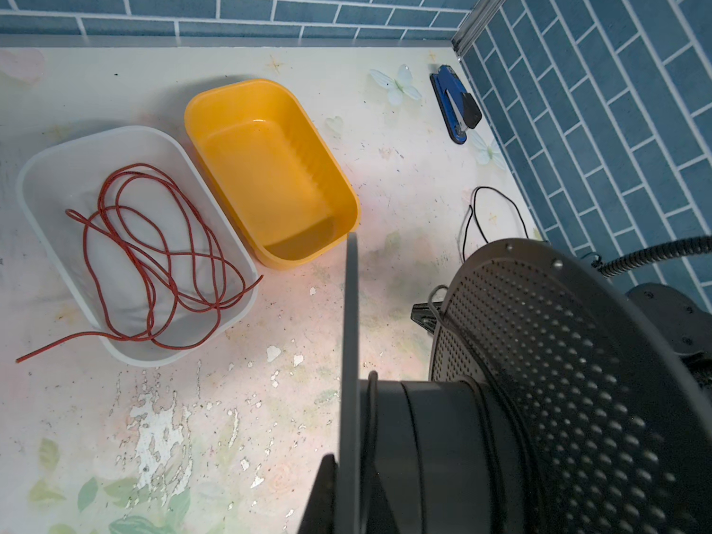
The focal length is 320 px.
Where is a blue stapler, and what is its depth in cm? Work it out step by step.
Position in the image: (461, 113)
Endpoints: (444, 65), (466, 128)
Apparent size = √((466 − 444)² + (128 − 65)²) = 67 px
Physical size ≈ 13.8 cm
Distance from the camera = focal length × physical size ÷ apparent size = 320 × 13.8 ÷ 67 = 65.9 cm
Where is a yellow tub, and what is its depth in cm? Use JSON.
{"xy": [285, 194], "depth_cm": 48.9}
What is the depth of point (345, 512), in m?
0.063
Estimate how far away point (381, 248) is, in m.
0.533
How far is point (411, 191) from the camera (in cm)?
58.9
